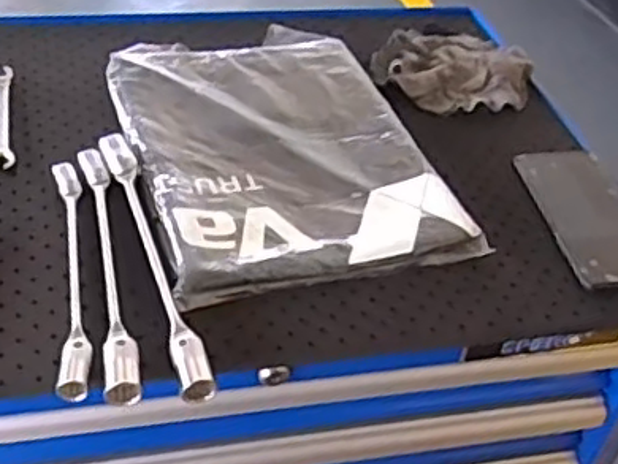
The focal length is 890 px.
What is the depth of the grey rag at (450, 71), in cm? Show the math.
Edge pixels: (369, 66), (531, 82)
Actual size across the line of sight: about 16.3 cm
Size in the image = sqrt((531 - 369)^2 + (82 - 66)^2) = 163 px
Depth = focal length * actual size / size in the image = 890 * 16.3 / 163 = 89.0 cm
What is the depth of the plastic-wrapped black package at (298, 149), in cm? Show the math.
Edge pixels: (173, 293), (484, 234)
Actual size across the line of sight: about 27.1 cm
Size in the image = sqrt((484 - 173)^2 + (293 - 234)^2) = 317 px
Depth = focal length * actual size / size in the image = 890 * 27.1 / 317 = 76.1 cm
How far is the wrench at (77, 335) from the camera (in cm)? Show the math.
Edge pixels: (69, 162), (74, 401)
Actual size across the line of sight: about 16.8 cm
Size in the image = sqrt((74 - 69)^2 + (401 - 162)^2) = 239 px
Depth = focal length * actual size / size in the image = 890 * 16.8 / 239 = 62.6 cm
